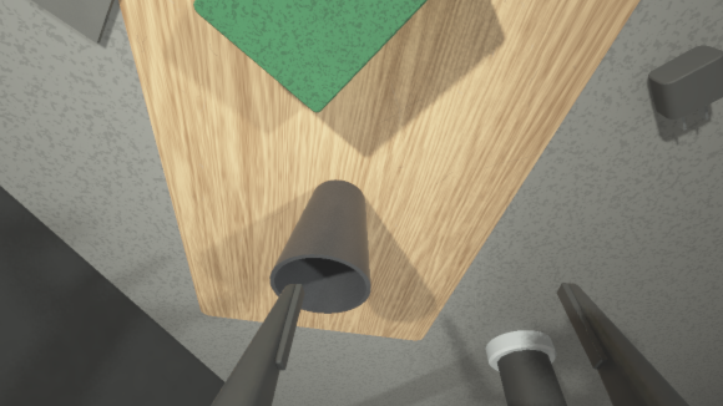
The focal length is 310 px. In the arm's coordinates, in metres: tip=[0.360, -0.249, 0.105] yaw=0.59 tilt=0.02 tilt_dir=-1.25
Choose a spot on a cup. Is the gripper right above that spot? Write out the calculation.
Cup: pixel (328, 238)
Where the gripper would land: (414, 135)
Gap right in the picture ~ -0.056 m
Gap up in the picture ~ -0.033 m
Picture right, in the arm's axes = (cos(yaw), sin(yaw)) = (cos(0.59), sin(0.59)) = (0.831, 0.556)
Picture up, in the arm's axes = (-sin(yaw), cos(yaw)) = (-0.556, 0.831)
Move = gap right * picture right + gap up * picture up = -0.056 * (0.831, 0.556) + (-0.033) * (-0.556, 0.831) = (-0.028, -0.059) m
New position = tip + move = (0.360, -0.249) + (-0.028, -0.059) = (0.332, -0.308) m
Length of the move = sqrt((-0.028)**2 + (-0.059)**2) = 0.065 m
Lined up (within 0.02 m)? 0.065 >= 0.02, so no
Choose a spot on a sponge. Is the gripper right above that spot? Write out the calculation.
Sponge: pixel (313, 20)
Where the gripper would land: (414, 135)
Gap right in the picture ~ -0.054 m
Gap up in the picture ~ 0.082 m
Picture right, in the arm's axes = (cos(yaw), sin(yaw)) = (cos(0.59), sin(0.59)) = (0.831, 0.556)
Picture up, in the arm's axes = (-sin(yaw), cos(yaw)) = (-0.556, 0.831)
Move = gap right * picture right + gap up * picture up = -0.054 * (0.831, 0.556) + 0.082 * (-0.556, 0.831) = (-0.090, 0.038) m
New position = tip + move = (0.360, -0.249) + (-0.090, 0.038) = (0.270, -0.211) m
Length of the move = sqrt((-0.090)**2 + 0.038**2) = 0.098 m
Lined up (within 0.02 m)? 0.098 >= 0.02, so no
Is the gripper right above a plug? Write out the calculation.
Plug: pixel (689, 84)
Where the gripper would land: (414, 135)
Gap right in the picture ~ 0.160 m
Gap up in the picture ~ 0.045 m
Picture right, in the arm's axes = (cos(yaw), sin(yaw)) = (cos(0.59), sin(0.59)) = (0.831, 0.556)
Picture up, in the arm's axes = (-sin(yaw), cos(yaw)) = (-0.556, 0.831)
Move = gap right * picture right + gap up * picture up = 0.160 * (0.831, 0.556) + 0.045 * (-0.556, 0.831) = (0.108, 0.126) m
New position = tip + move = (0.360, -0.249) + (0.108, 0.126) = (0.468, -0.123) m
Length of the move = sqrt(0.108**2 + 0.126**2) = 0.166 m
Lined up (within 0.02 m)? 0.166 >= 0.02, so no
